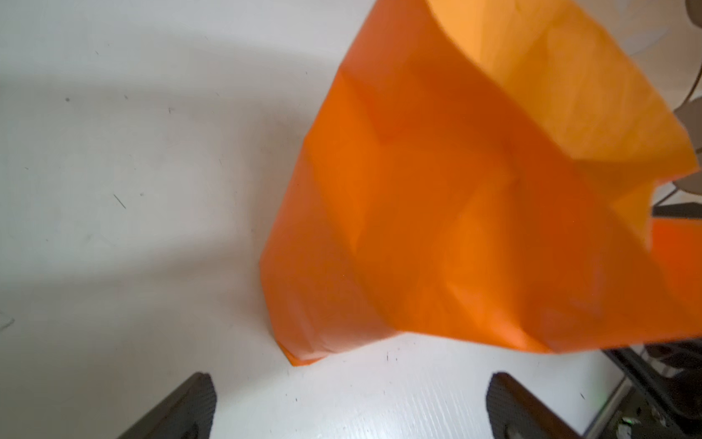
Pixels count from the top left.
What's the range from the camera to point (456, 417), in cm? Its depth is about 24.1 centimetres.
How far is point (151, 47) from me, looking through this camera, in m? 0.241 metres from the camera.
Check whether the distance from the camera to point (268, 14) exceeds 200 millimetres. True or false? True
